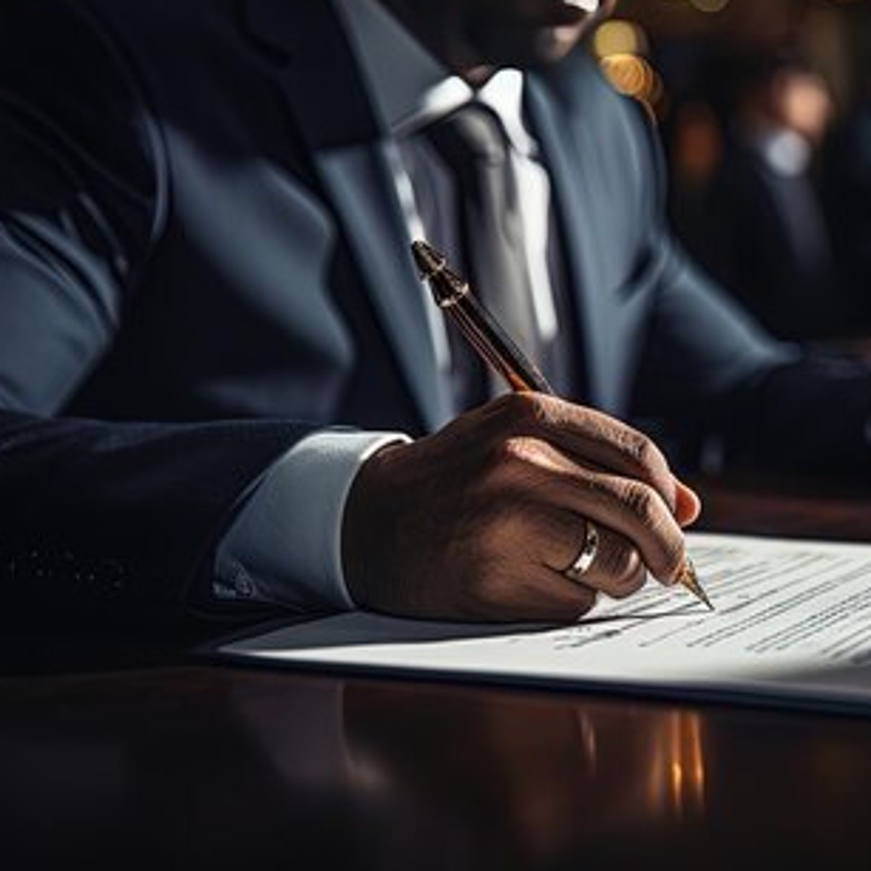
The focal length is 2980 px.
The true width of the pen located at x=497, y=350 is 10 millimeters.
Between the suit jacket lapel located at x=344, y=151 and the pen located at x=497, y=350, the nearer to the camera turns out to be the pen.
Seen from the camera, the shirt cuff located at x=296, y=526 lies at a depth of 923 millimeters.
Taking its longest dimension, the pen located at x=497, y=350 measures about 153 millimeters.
